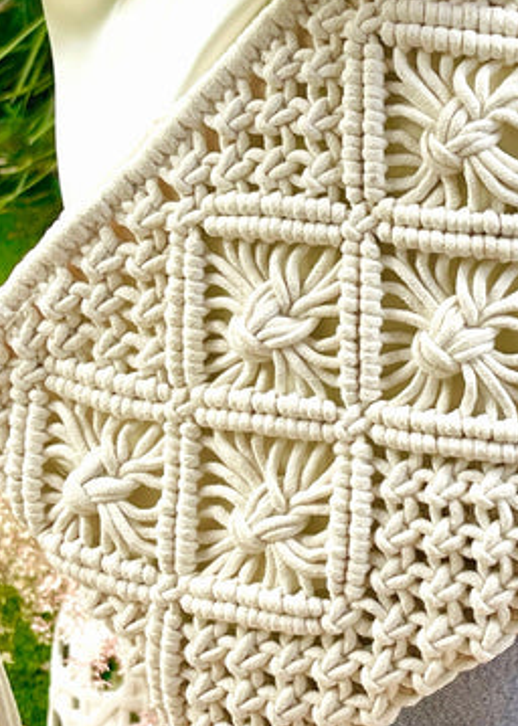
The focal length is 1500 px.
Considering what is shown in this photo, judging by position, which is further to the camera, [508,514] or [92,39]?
[92,39]

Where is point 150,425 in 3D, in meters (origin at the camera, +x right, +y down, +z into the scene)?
(-0.05, 0.03, 0.67)

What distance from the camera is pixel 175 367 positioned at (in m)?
0.65

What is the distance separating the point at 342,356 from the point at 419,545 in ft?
0.27

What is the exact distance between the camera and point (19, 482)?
2.32ft

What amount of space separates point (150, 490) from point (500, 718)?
0.60ft

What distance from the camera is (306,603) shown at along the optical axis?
2.06 ft

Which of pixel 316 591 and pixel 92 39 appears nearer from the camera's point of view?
pixel 316 591

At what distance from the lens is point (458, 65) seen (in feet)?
1.88

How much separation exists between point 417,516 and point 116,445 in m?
0.15

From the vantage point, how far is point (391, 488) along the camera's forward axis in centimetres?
60

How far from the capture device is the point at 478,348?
0.58 metres

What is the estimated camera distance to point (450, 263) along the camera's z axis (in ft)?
1.94

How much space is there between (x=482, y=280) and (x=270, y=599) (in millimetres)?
164

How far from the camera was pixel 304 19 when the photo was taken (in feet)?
1.98

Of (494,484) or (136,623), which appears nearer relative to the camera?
(494,484)

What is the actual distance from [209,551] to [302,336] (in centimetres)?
11

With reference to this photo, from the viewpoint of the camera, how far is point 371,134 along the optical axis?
59 cm

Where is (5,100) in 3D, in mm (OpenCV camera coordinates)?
(-489, -509, 2918)

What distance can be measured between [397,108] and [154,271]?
13 centimetres

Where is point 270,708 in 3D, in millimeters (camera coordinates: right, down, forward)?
(5, 146, 647)
